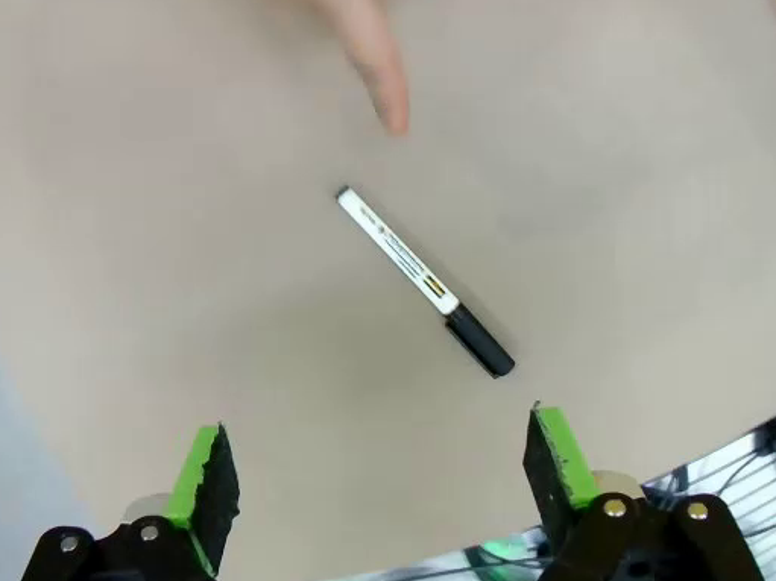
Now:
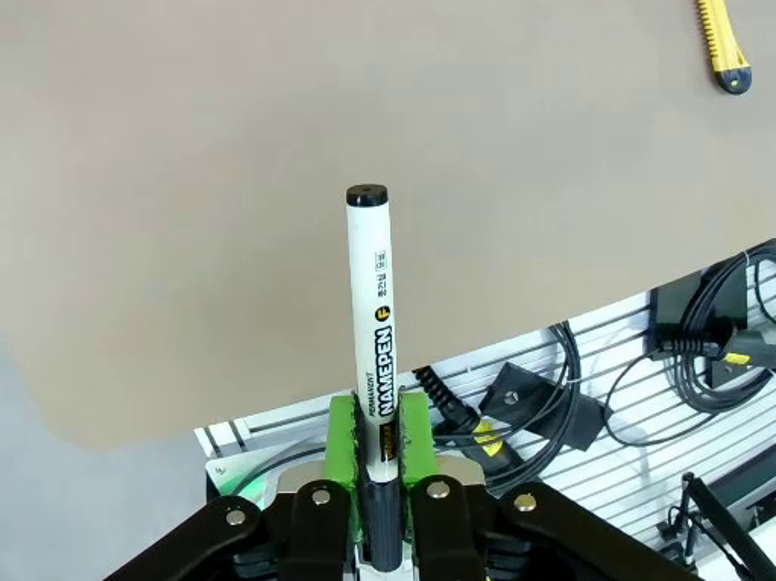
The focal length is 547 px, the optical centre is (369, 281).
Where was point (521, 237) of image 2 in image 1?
[630, 389]
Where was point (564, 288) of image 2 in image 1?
[675, 434]
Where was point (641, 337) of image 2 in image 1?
[751, 434]
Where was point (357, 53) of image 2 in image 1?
[436, 207]
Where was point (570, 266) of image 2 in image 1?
[682, 410]
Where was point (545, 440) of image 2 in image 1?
hidden
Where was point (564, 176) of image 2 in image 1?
[675, 318]
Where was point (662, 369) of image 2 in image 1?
[771, 460]
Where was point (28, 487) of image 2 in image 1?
hidden
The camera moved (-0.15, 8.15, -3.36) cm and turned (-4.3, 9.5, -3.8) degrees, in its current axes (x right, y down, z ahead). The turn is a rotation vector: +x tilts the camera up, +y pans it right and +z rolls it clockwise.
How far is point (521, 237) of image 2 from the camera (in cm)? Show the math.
In image 1: (630, 389)
Lens distortion: too large to triangulate
Depth ≈ 36.8 cm
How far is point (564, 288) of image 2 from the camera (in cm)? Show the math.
In image 1: (675, 434)
Lens distortion: too large to triangulate
Depth ≈ 38.2 cm
